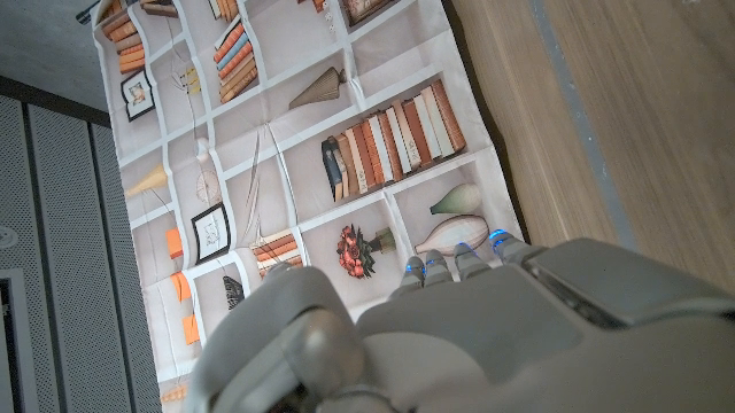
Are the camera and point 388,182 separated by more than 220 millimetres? Yes.
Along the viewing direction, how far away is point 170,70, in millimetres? 632 millimetres.
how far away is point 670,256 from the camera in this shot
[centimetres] 17.0 centimetres.
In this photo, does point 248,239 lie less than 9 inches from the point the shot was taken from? No.
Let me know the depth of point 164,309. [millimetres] 598 millimetres.
